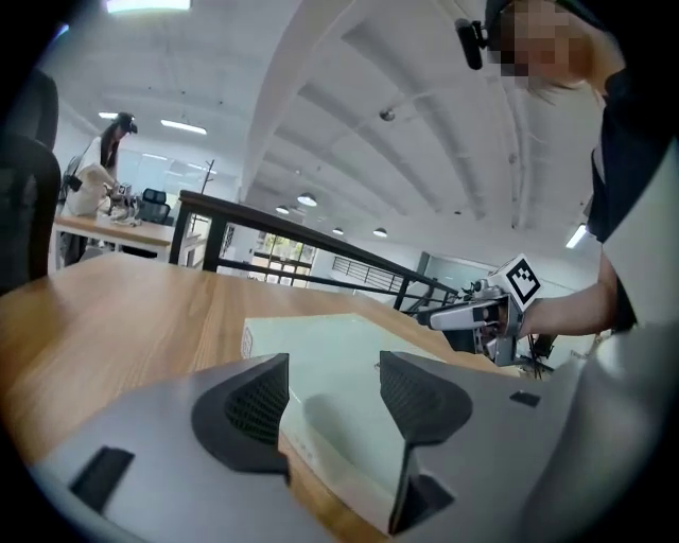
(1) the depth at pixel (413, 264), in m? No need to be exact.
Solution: 6.2 m
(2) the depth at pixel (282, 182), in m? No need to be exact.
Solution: 6.0 m
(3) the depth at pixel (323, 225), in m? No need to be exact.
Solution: 7.9 m
